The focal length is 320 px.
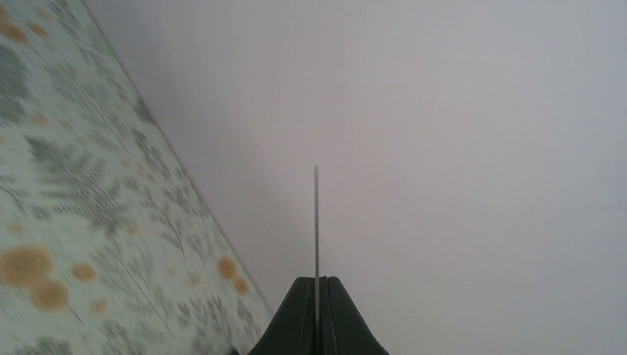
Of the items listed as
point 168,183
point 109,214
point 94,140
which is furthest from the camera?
point 168,183

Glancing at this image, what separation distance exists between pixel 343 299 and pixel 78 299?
402 mm

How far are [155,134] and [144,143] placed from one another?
0.032 m

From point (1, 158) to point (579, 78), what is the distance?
63.7 centimetres

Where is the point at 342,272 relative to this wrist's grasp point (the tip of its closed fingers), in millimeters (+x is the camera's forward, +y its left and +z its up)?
(396, -41, -109)

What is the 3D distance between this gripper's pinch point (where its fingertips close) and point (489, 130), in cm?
34.9

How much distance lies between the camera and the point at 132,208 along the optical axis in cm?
45.3

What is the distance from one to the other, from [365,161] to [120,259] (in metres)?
0.346

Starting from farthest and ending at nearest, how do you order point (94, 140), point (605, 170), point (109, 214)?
1. point (94, 140)
2. point (109, 214)
3. point (605, 170)

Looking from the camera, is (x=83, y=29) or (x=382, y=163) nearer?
(x=382, y=163)

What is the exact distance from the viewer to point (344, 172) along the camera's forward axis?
17.70 inches

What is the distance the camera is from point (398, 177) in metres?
0.420

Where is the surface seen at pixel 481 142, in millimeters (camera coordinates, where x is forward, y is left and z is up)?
(372, -196, 45)

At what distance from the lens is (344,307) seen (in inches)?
2.77

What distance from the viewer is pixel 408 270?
0.448 m

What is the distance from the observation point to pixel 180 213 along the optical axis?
0.514 m

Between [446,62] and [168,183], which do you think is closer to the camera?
[446,62]

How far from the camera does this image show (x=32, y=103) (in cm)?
41.1

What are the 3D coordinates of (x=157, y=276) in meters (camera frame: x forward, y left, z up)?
(0.435, 0.216, -0.133)

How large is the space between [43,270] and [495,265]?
0.525 metres

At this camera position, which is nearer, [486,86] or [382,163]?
[486,86]

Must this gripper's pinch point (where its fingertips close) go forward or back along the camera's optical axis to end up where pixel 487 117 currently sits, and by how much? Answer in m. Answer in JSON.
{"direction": "forward", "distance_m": 0.268}

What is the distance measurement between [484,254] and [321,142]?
25.9 centimetres

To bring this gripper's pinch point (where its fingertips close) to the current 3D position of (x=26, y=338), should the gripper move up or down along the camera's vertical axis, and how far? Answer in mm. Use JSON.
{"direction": "down", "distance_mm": 119}

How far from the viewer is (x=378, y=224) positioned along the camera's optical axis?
44.8cm

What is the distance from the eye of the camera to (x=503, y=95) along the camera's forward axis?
0.354m

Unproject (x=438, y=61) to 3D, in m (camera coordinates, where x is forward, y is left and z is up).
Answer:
(0.370, -0.145, 0.140)
